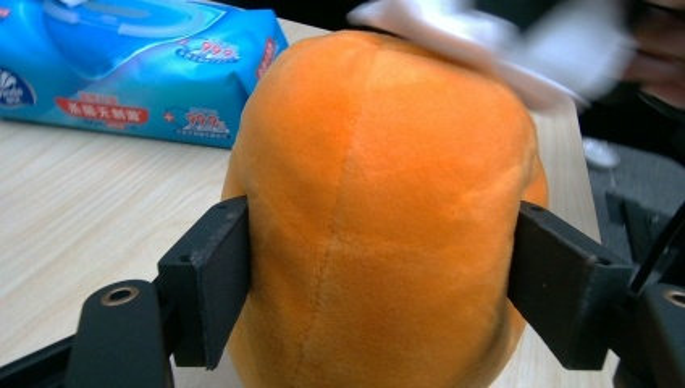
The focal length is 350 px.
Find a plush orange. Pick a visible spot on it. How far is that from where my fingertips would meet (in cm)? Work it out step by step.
Where the fingertips would meet: pixel (372, 217), depth ~ 11.4 cm
Plush orange: pixel (386, 172), depth ~ 7.2 cm
Ahead = object depth - fingertip depth = 7.2 - 11.4 = -4.2 cm
Right of the fingertips ~ -0.1 cm
Down from the fingertips ~ -1.2 cm
Distance = sqrt(ahead**2 + right**2 + down**2) = sqrt((-4.2)**2 + (-0.1)**2 + (-1.2)**2) = 4.4 cm
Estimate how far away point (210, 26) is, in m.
0.252
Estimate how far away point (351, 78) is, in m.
0.077
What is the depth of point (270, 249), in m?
0.082
